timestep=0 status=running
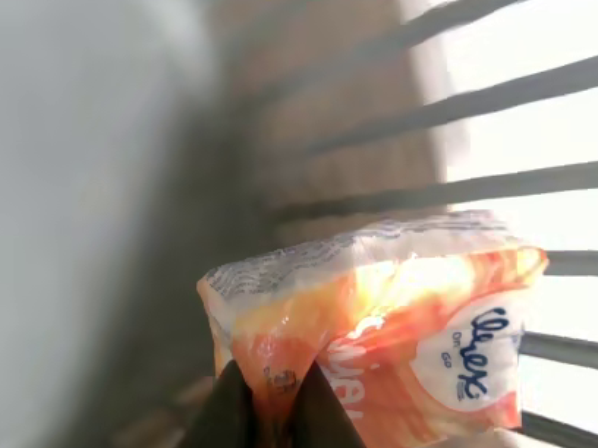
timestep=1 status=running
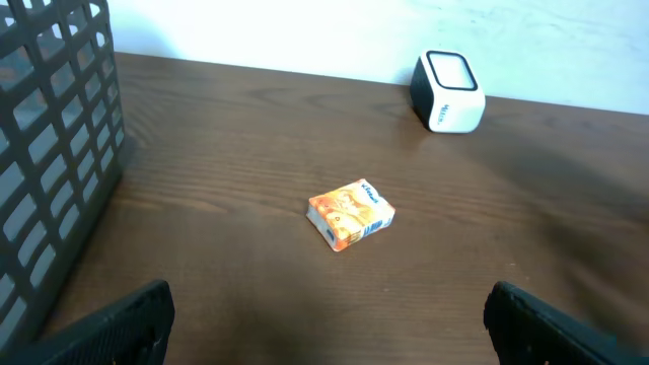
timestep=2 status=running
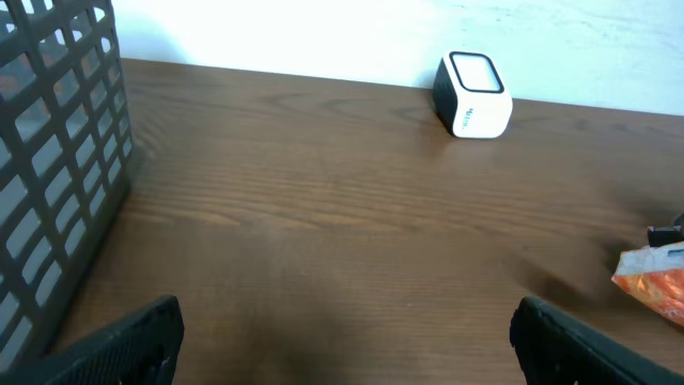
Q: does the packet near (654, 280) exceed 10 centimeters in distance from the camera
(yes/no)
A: Yes
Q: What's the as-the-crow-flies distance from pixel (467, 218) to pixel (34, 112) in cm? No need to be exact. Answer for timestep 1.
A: 39 centimeters
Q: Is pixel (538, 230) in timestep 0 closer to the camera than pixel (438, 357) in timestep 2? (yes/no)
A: Yes
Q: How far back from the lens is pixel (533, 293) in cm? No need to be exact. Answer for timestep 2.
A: 32 centimeters
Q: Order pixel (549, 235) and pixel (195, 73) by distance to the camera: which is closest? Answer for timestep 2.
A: Pixel (549, 235)
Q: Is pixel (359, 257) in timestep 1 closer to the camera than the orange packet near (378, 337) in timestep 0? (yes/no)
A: No
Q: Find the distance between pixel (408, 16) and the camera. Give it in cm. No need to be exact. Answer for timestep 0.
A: 20 centimeters
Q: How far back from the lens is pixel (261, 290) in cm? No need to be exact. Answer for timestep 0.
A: 10 centimeters
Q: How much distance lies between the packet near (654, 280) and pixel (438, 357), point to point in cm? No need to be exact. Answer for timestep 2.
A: 17 centimeters
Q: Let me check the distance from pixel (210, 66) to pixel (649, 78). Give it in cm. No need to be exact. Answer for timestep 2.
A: 77 centimeters
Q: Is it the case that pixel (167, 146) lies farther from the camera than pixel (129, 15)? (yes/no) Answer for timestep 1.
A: No
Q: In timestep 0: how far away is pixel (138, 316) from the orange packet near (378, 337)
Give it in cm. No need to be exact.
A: 18 centimeters
